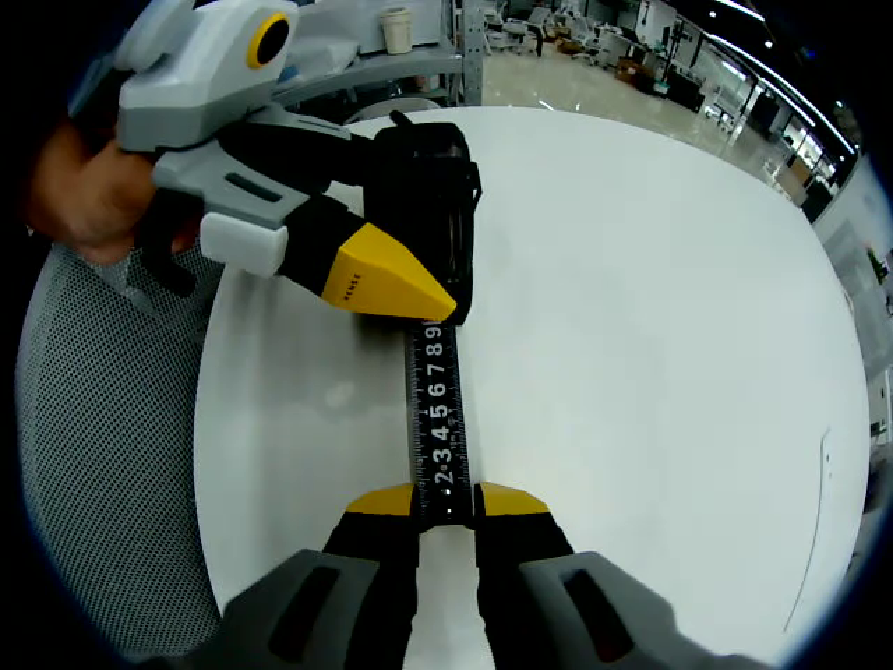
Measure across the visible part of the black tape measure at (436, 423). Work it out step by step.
True span ≈ 2.3 cm
Edge pixels: (409, 427), (463, 421)
Span in pixels = √((463 - 409)² + (427 - 421)²) = 54 px
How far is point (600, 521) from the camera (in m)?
0.118
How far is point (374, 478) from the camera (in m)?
0.131
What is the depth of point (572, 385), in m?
0.145
